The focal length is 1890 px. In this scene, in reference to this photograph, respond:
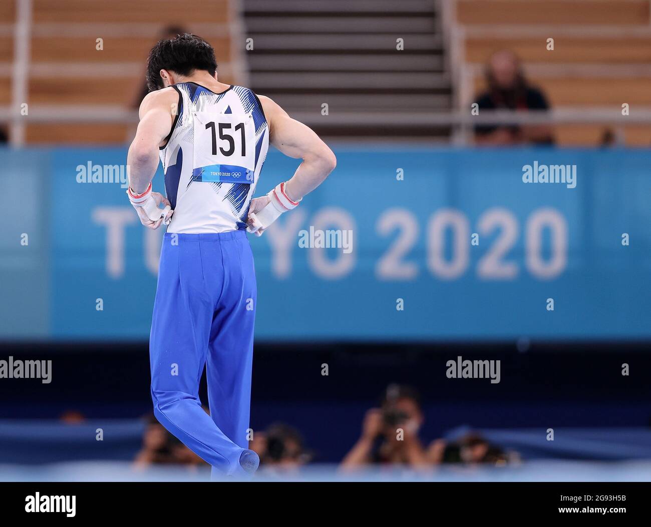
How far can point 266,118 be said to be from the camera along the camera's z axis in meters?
8.33

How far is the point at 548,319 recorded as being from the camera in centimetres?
1187

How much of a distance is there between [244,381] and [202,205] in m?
0.80

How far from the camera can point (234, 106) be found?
8102 mm

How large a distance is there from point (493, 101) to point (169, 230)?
498 centimetres

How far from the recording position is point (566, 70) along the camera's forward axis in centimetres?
1445

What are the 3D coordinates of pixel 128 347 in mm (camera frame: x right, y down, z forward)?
(-1241, 531, 11937)

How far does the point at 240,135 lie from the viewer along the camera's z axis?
8078mm

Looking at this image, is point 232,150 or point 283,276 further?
point 283,276

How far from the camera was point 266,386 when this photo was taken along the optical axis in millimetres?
12703

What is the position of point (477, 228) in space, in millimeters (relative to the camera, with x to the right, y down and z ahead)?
(946, -218, 11773)

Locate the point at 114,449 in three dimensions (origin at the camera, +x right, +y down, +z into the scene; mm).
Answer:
(-1296, 1143, 11633)

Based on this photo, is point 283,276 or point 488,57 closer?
point 283,276

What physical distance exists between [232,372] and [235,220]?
0.66 m

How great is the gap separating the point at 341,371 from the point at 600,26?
5.22m

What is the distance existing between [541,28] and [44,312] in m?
6.04

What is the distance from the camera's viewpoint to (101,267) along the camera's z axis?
1155 centimetres

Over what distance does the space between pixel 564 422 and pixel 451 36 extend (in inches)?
165

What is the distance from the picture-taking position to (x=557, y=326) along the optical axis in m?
11.9

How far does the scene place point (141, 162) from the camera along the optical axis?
24.8ft
